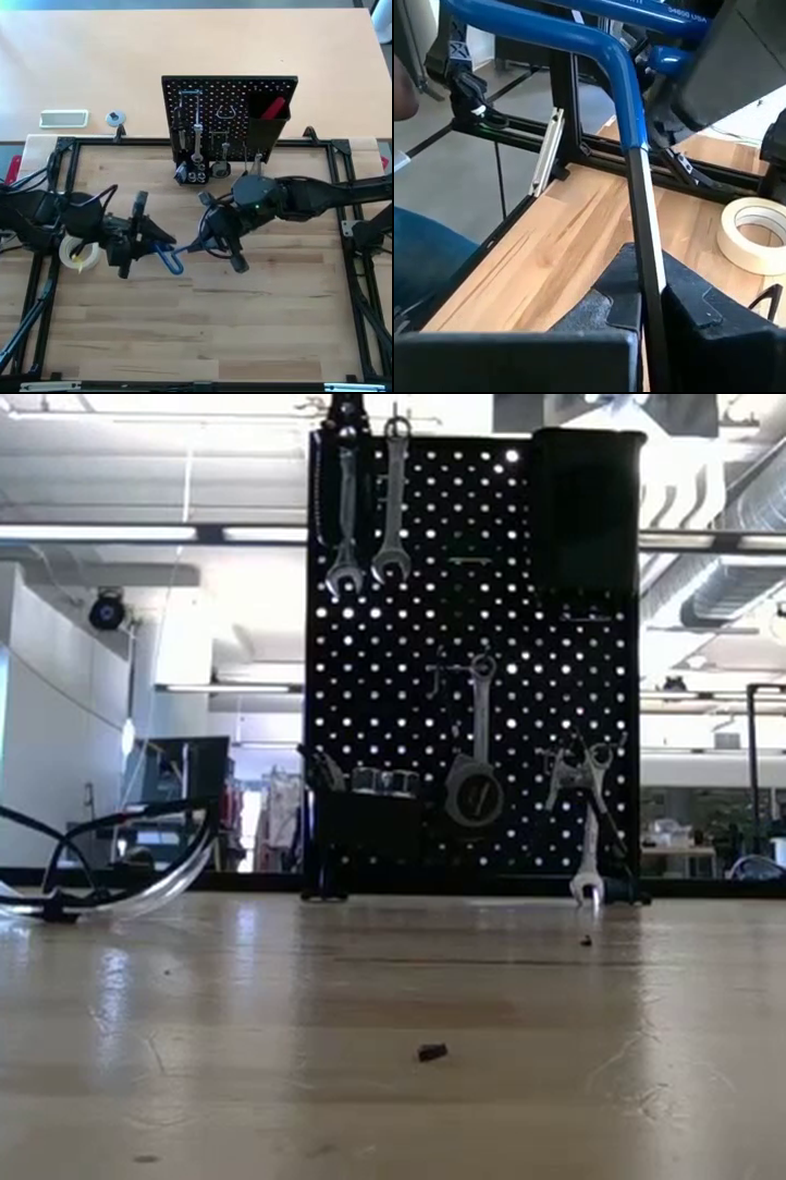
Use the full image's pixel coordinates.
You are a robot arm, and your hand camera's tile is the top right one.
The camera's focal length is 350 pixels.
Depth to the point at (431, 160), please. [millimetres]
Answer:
Seen from the camera, the point at (431, 160) lies at a depth of 2150 mm.
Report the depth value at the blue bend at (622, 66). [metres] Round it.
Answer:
The distance between the lens and the blue bend at (622, 66) is 0.10 m.
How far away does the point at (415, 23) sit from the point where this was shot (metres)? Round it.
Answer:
The point at (415, 23) sits 2.65 m from the camera.
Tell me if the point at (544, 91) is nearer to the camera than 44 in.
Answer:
no
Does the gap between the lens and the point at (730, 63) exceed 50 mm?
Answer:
yes
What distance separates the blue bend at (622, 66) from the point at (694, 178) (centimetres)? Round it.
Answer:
The 3D distance between the blue bend at (622, 66) and the point at (694, 178) comes to 48 cm.
